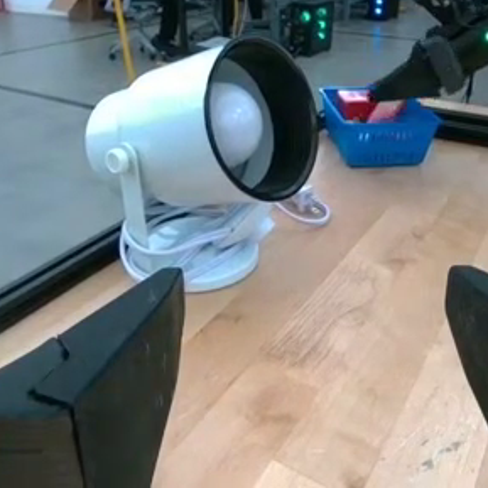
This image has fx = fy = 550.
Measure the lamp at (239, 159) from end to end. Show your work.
Actual size ≈ 14.4 cm
Endpoints: (122, 198), (316, 135)
Size in the image = √((316 − 122)² + (198 − 135)²) = 204 px
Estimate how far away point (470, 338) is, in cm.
9.5
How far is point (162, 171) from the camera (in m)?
0.355
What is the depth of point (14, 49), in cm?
482.3
